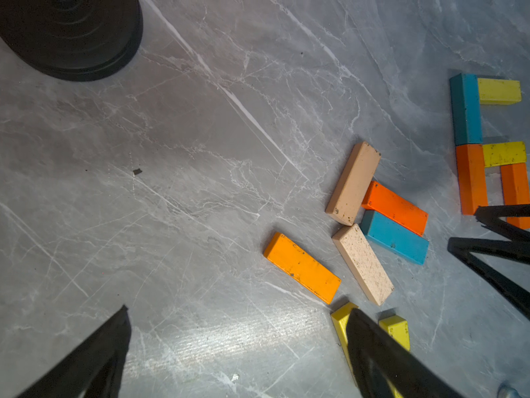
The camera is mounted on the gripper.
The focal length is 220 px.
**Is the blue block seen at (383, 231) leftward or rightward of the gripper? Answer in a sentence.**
Measured against the claw, the blue block seen at (383, 231) lies right.

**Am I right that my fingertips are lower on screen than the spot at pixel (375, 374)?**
No.

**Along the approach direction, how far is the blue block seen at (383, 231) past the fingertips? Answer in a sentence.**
To be level with the blue block seen at (383, 231), the gripper must still advance 147 millimeters.

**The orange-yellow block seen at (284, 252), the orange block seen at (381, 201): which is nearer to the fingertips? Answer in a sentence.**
In the comparison of the orange-yellow block seen at (284, 252) and the orange block seen at (381, 201), the gripper's nearest is the orange-yellow block.

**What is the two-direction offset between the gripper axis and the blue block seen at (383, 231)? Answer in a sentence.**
To line the gripper up with the blue block seen at (383, 231) in its own frame, it should move 163 millimeters to the right and 60 millimeters down.

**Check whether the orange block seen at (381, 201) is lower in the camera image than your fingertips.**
No.

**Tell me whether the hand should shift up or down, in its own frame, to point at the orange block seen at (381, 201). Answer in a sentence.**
For pointing at the orange block seen at (381, 201), the required vertical shift in gripper coordinates is down.

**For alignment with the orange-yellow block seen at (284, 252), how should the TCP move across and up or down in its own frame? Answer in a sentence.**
In the gripper's frame, pointing the fingers straight at the orange-yellow block seen at (284, 252) calls for a shift of 43 millimeters to the right and 60 millimeters down.

